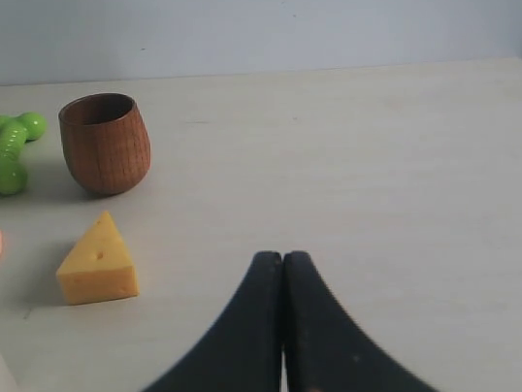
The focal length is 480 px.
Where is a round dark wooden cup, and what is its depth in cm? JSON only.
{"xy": [106, 143], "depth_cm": 39.2}
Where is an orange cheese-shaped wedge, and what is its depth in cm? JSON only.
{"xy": [97, 272], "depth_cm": 30.9}
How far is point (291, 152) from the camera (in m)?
0.483
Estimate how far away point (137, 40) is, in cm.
62.2
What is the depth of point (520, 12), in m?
0.645
